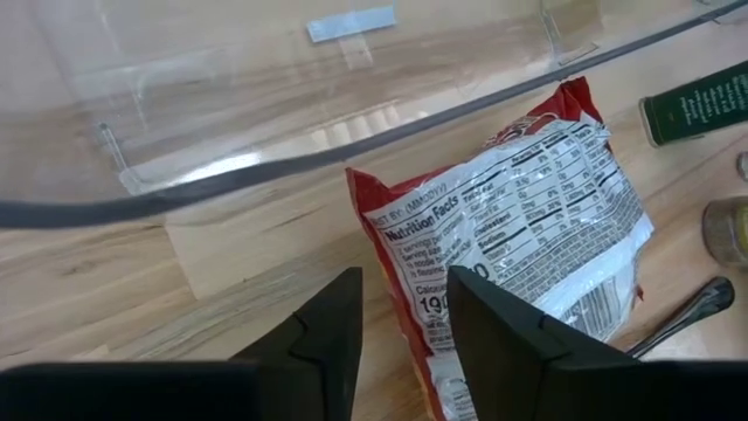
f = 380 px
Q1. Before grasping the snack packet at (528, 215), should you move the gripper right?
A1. Yes

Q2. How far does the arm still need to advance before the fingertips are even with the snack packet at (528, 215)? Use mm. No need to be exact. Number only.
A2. 24

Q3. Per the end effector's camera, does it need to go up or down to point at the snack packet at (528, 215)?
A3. up

